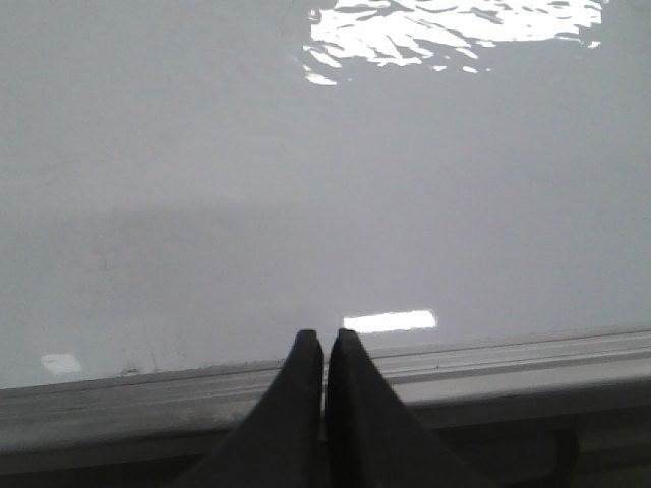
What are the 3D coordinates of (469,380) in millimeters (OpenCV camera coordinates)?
(48, 52, 169)

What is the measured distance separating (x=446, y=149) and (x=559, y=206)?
0.147 feet

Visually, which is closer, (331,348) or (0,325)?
(331,348)

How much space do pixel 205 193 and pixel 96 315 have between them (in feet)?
0.188

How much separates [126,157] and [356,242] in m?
0.089

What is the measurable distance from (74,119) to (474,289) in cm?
15.7

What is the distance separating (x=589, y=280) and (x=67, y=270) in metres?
0.183

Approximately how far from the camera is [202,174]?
0.182m

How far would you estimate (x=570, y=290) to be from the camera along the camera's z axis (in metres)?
0.175

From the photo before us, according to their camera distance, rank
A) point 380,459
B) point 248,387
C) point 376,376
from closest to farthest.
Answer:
point 380,459 → point 376,376 → point 248,387

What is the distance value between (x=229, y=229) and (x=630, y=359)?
14.5cm

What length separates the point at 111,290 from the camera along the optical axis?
0.585 feet

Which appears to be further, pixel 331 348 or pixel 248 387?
pixel 248 387

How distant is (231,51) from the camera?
0.615 ft

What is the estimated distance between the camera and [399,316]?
0.580 ft

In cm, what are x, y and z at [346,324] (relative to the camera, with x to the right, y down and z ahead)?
(0.7, 3.5, 17.5)

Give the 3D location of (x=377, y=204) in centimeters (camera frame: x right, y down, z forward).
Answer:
(1.9, -0.7, 18.1)

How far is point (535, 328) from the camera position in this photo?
0.571 feet

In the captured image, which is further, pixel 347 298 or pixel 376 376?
pixel 347 298

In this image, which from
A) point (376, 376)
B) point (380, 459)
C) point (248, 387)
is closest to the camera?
point (380, 459)

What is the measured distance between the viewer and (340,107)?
186mm

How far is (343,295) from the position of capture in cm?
17.7

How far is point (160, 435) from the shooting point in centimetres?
16.4
